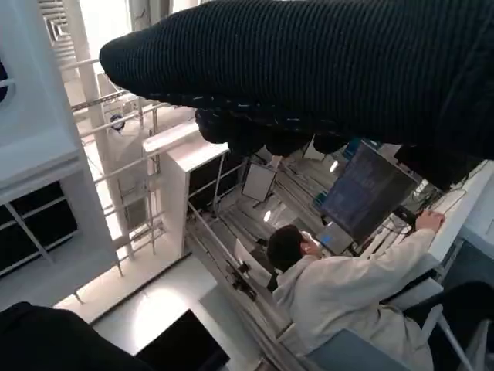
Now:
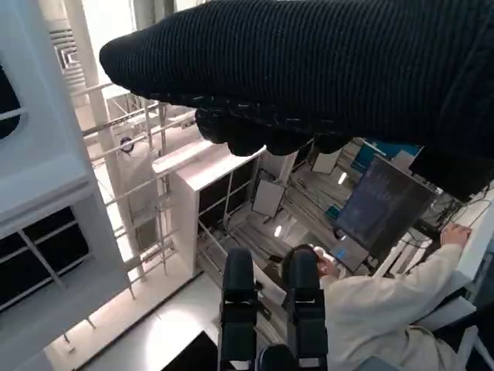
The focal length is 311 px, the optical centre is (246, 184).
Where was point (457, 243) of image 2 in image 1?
[430, 228]
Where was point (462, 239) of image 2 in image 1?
[436, 225]
